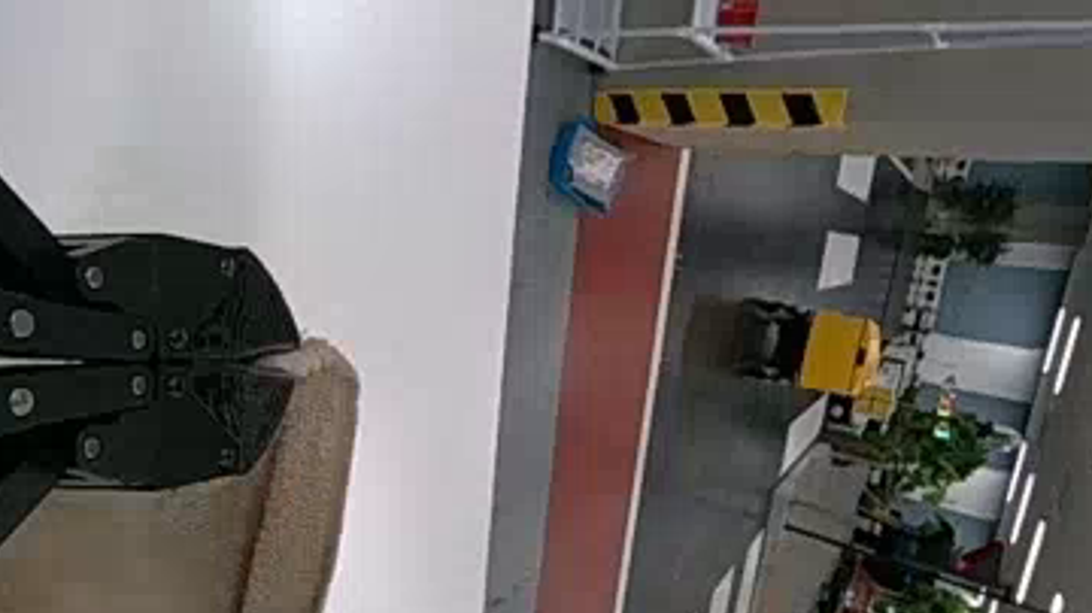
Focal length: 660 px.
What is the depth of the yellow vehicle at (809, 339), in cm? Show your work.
True span ≈ 52.4 cm
Edges: (801, 388), (814, 313)
Span in the image = sqrt((814 - 801)^2 + (388 - 313)^2) = 76 px
Distance from the camera = focal length * true span / span in the image = 660 * 52.4 / 76 = 455.1 cm
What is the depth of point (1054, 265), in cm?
1122.4
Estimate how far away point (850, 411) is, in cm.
815.5
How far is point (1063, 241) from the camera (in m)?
11.19
